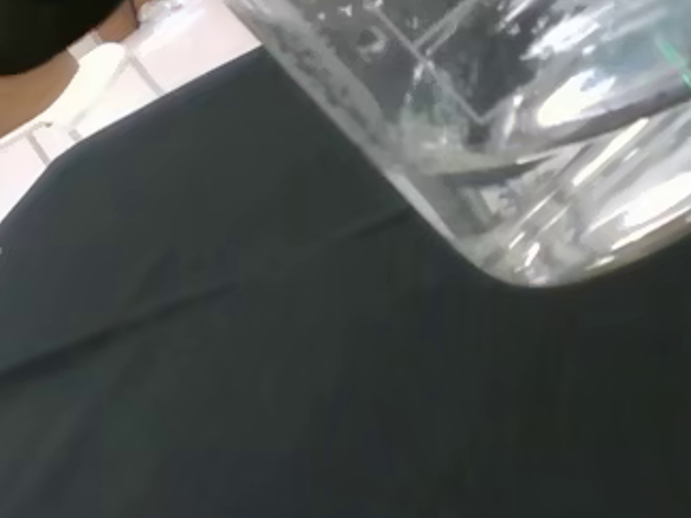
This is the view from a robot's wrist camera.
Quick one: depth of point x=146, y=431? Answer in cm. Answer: About 49.3 cm
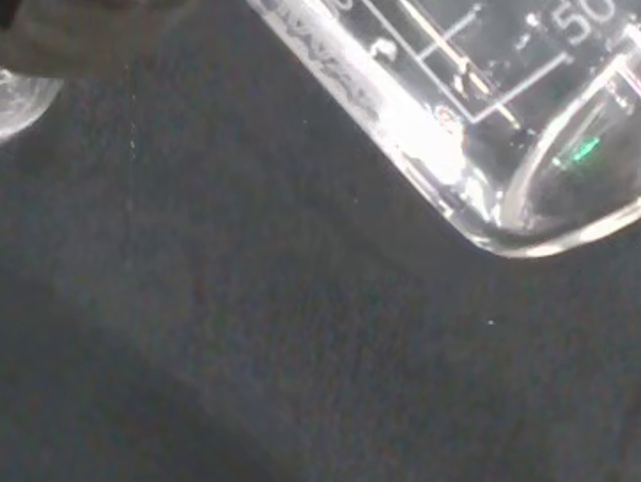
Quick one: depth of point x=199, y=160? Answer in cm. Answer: About 26.4 cm
